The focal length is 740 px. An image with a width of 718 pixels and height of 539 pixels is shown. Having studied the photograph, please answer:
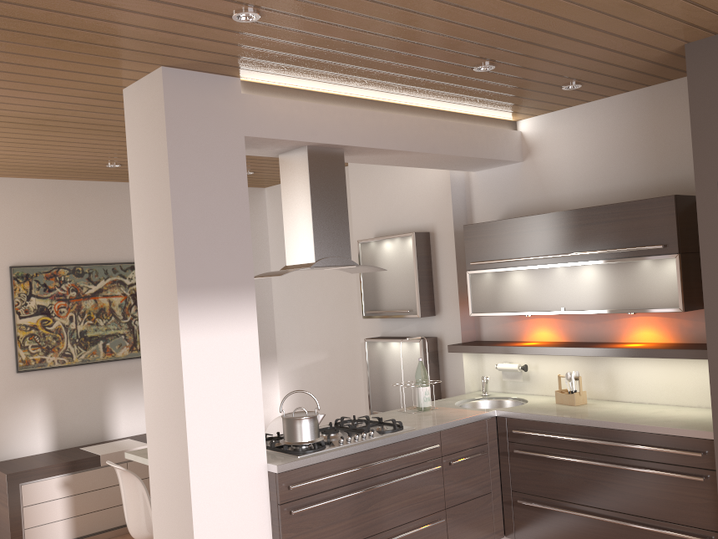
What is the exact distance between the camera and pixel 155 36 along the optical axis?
2822 millimetres

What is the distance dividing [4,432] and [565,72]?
4.55 meters

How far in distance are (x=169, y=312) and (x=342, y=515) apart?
131cm

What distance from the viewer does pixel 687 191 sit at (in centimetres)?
409

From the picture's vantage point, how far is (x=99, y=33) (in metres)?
2.75

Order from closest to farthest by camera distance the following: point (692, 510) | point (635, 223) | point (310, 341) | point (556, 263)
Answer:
point (692, 510), point (635, 223), point (556, 263), point (310, 341)

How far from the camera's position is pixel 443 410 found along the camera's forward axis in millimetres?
4511

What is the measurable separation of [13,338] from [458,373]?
3.30m

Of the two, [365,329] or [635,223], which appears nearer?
[635,223]

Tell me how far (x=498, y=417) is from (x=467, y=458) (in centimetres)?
37

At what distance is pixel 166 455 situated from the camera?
3.30m

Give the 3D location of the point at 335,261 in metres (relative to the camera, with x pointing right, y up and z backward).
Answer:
(-0.12, 0.04, -3.85)

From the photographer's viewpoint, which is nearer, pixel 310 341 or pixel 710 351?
pixel 710 351

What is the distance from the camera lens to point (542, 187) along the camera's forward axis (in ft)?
15.7

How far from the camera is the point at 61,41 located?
2.79 metres

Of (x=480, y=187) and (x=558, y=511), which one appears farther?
(x=480, y=187)

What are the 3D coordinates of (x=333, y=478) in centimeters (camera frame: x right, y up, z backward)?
(-12, -101, -356)

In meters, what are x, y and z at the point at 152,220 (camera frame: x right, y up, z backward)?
(-0.93, 0.22, -3.31)

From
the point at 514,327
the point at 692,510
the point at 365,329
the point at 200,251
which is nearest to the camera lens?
the point at 200,251

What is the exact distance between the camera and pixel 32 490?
4973 millimetres

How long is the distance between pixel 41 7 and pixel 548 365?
3.58m

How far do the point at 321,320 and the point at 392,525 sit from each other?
114 inches

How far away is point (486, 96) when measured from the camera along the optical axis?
417 centimetres
